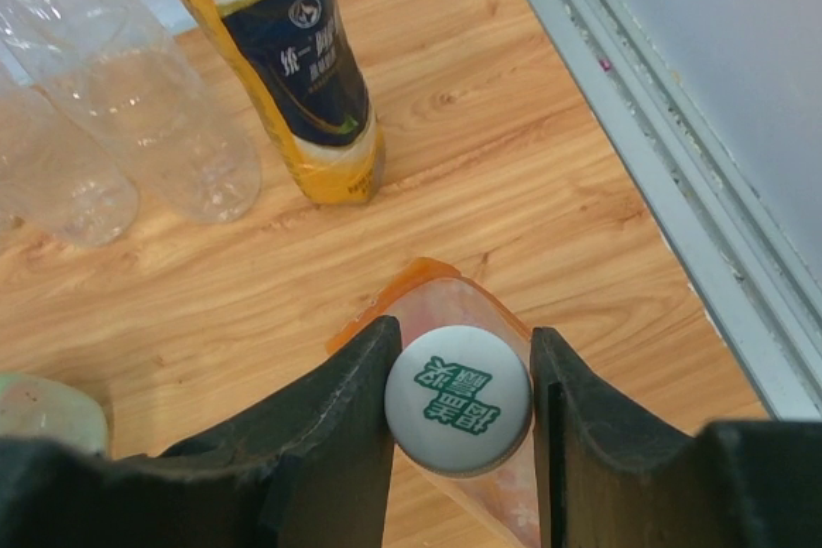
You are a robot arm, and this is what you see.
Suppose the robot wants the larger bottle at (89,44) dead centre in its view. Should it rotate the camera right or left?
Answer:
left
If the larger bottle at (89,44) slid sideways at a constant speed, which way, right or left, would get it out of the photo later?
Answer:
right
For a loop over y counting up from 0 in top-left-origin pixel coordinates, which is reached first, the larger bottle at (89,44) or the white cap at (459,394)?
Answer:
the larger bottle
